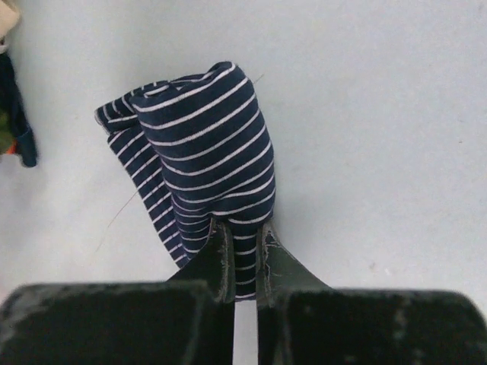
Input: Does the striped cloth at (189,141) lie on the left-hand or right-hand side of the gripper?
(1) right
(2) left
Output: 2
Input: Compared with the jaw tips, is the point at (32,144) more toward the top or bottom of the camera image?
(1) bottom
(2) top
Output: 2
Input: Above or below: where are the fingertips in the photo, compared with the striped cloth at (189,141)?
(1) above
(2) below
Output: 2
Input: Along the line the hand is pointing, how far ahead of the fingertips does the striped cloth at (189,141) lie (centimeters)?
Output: 0.6 centimeters
